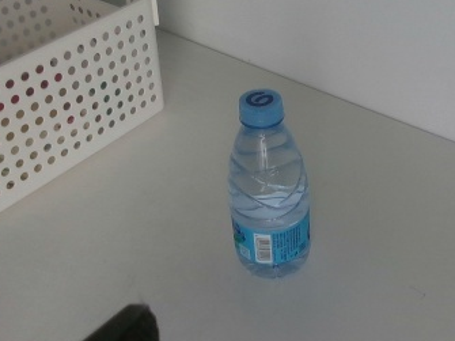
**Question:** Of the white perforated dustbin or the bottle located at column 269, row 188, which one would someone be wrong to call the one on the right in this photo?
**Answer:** The white perforated dustbin

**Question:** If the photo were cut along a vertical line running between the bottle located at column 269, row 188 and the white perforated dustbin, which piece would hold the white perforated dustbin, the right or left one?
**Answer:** Left

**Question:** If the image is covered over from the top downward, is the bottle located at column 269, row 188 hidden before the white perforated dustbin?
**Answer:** No

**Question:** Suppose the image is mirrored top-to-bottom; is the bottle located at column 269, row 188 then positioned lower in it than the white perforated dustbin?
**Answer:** No

